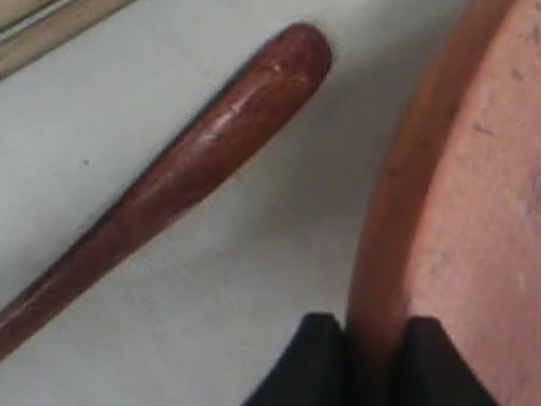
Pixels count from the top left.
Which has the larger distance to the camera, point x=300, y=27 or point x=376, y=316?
point x=300, y=27
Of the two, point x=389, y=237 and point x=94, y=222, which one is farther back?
point x=94, y=222
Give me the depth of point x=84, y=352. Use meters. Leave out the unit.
0.183
